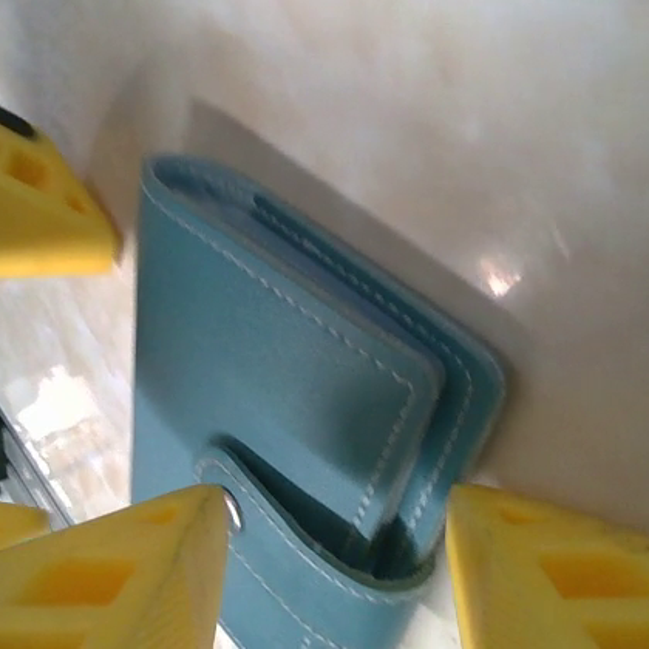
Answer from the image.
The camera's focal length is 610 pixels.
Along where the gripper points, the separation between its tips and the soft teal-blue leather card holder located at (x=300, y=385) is 0.012 m.
